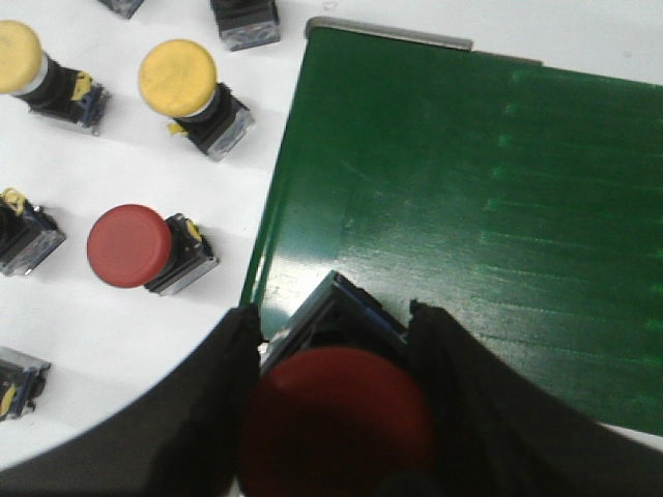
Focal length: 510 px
Operator: In this image, which is closer: the red mushroom-head push button at (334, 414) or the green conveyor belt at (466, 207)?
A. the green conveyor belt
B. the red mushroom-head push button
Robot: B. the red mushroom-head push button
Operator: distance camera the spot at pixel (466, 187)
A. 184 cm
B. 23 cm
C. 92 cm
D. 46 cm
Robot: B. 23 cm
Operator: The spot at pixel (147, 431) — depth?
A. 7 cm
B. 11 cm
Robot: A. 7 cm
Operator: Who's farther from the camera here, the spot at pixel (92, 275) or the spot at pixel (578, 314)?
A. the spot at pixel (92, 275)
B. the spot at pixel (578, 314)
Robot: A. the spot at pixel (92, 275)
Operator: State how much farther from the camera the spot at pixel (539, 46) is than the spot at pixel (462, 109).
A. 10 cm
B. 7 cm
C. 15 cm
D. 22 cm
Robot: B. 7 cm
Operator: Compute the depth of the spot at pixel (68, 295) in camera coordinates.
A. 120 cm
B. 61 cm
C. 31 cm
Robot: C. 31 cm
Operator: How long would a straight line from the red mushroom-head push button at (334, 414) to the green conveyor belt at (466, 207) be?
A. 118 cm
B. 30 cm
C. 60 cm
D. 15 cm
Robot: D. 15 cm
